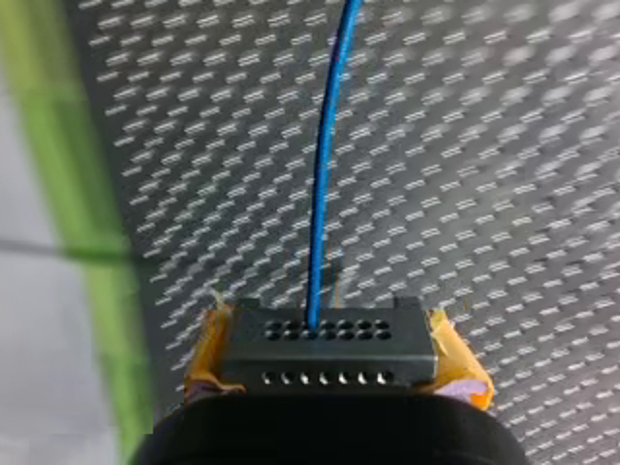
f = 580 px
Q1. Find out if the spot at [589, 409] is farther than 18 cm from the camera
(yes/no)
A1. Yes

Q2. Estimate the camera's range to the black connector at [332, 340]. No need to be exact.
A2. 11 cm

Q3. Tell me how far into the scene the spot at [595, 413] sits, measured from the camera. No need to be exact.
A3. 38 cm

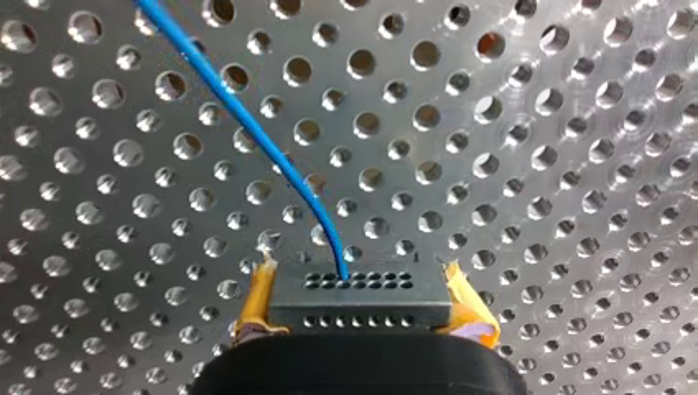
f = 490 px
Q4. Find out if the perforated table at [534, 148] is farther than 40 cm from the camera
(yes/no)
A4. No

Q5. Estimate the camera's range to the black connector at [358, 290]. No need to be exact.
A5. 12 cm

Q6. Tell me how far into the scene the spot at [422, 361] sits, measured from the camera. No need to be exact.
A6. 8 cm

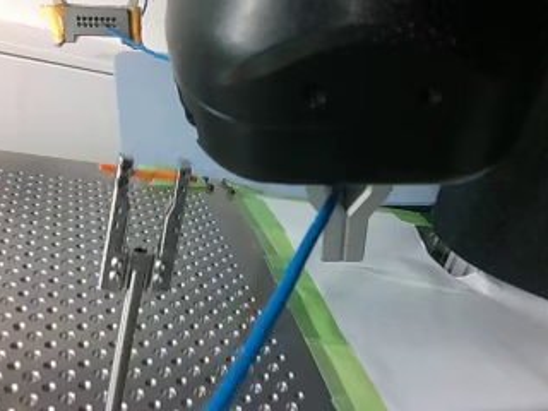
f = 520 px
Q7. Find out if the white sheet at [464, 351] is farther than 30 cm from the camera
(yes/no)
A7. Yes

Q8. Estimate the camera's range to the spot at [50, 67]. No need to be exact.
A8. 104 cm

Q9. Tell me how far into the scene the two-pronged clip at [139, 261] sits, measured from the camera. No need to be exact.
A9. 24 cm

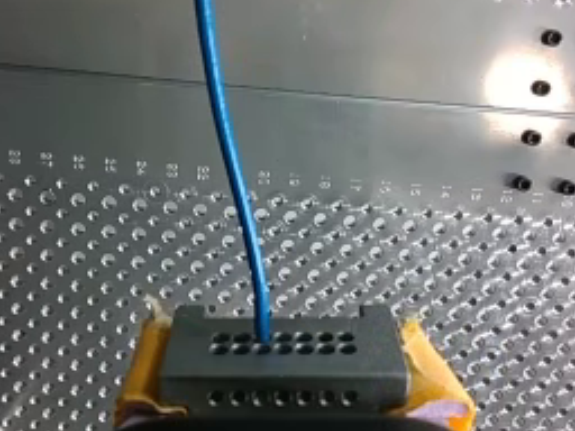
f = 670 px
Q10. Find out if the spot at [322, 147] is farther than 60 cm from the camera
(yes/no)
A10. No

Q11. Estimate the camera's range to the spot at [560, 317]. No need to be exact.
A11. 47 cm

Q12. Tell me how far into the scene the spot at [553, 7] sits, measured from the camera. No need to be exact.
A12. 42 cm

